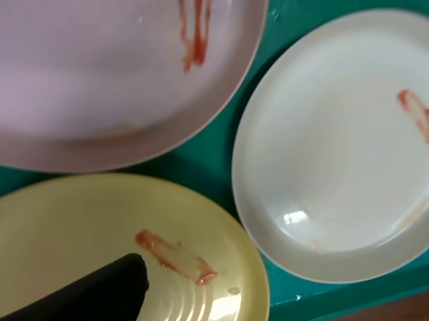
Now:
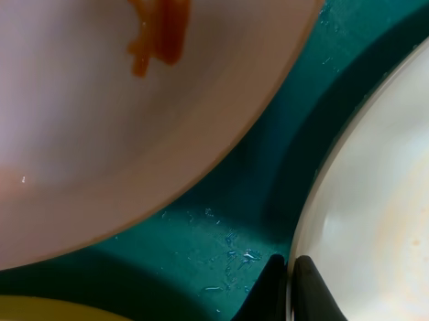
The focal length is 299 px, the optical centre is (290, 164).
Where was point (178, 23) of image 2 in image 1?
[203, 47]
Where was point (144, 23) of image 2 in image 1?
[188, 49]
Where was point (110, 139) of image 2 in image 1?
[174, 103]
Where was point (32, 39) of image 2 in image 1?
[142, 60]
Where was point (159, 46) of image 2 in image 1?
[195, 58]
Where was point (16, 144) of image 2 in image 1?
[130, 109]
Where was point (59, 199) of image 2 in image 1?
[151, 134]
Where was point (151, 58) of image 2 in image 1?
[192, 63]
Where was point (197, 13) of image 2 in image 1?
[211, 42]
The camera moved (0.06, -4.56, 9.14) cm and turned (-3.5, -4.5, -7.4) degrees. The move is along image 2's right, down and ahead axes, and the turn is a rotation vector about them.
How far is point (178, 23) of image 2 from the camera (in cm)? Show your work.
In image 1: (203, 47)
Lens distortion: small
Corrected for the turn = (203, 47) rotated by (3.5, 4.5, 7.4) degrees = (243, 19)
Disparity in x = 243 - 178 = 65 px
Pixels from centre = 243 - 290 = -47 px
Depth = (focal length * move right - pixels from centre * move ahead) / disparity = (299 * 0.06 - (-47) * 9.14) / 65 = (17.94 - (-429.58)) / 65 = 447.52 / 65 = 6.9 cm
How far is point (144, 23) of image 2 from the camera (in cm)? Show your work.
In image 1: (188, 49)
Lens distortion: small
Corrected for the turn = (188, 49) rotated by (3.5, 4.5, 7.4) degrees = (228, 19)
Disparity in x = 228 - 144 = 84 px
Pixels from centre = 228 - 290 = -62 px
Depth = (focal length * move right - pixels from centre * move ahead) / disparity = (299 * 0.06 - (-62) * 9.14) / 84 = (17.94 - (-566.68)) / 84 = 584.62 / 84 = 7.0 cm
